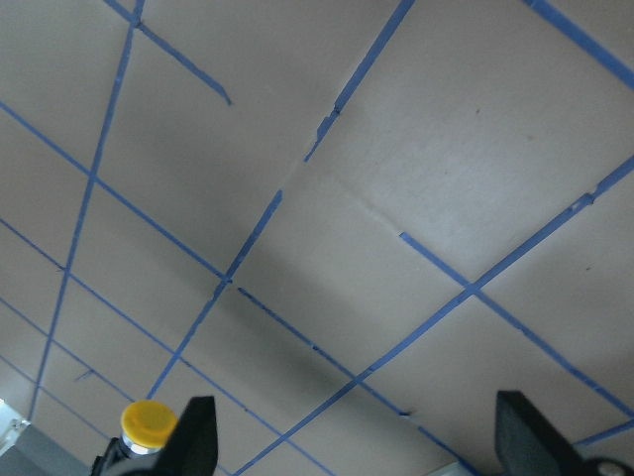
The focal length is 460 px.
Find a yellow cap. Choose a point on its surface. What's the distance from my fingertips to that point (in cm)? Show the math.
Where the fingertips would meet: pixel (352, 404), depth ~ 16.0 cm
Yellow cap: pixel (149, 421), depth ~ 41.2 cm
Forward = object depth - fingertip depth = 41.2 - 16.0 = 25.2 cm
Right of the fingertips ~ -16.4 cm
Down from the fingertips ~ 10.7 cm
Distance = sqrt(forward**2 + right**2 + down**2) = sqrt(25.2**2 + (-16.4)**2 + 10.7**2) = 31.9 cm
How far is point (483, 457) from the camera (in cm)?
65.7
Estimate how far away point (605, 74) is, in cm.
37.4
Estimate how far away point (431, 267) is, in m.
0.527
